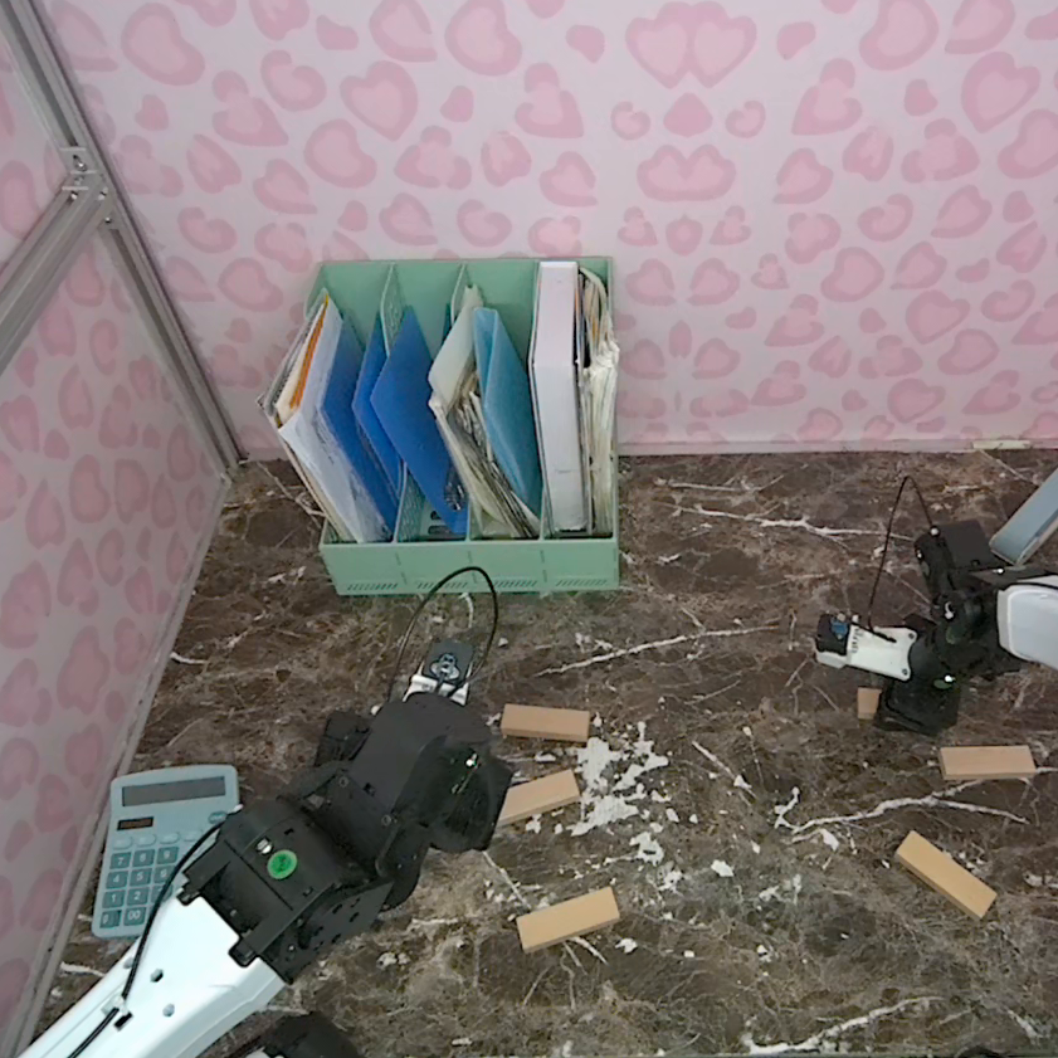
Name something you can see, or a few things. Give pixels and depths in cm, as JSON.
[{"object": "wooden block", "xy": [555, 723], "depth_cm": 98.6}, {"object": "white folder in organizer", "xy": [557, 386], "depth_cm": 96.1}, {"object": "blue folders in organizer", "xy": [389, 423], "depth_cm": 100.8}, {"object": "green file organizer", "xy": [439, 425], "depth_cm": 97.3}, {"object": "teal calculator", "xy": [144, 807], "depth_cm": 90.3}, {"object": "wooden block", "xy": [595, 911], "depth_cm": 85.8}]
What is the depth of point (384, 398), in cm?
99.0
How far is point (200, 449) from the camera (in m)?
1.22
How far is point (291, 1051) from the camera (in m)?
0.66
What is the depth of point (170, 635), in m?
1.11
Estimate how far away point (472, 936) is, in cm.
85.3
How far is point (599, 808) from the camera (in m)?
0.93
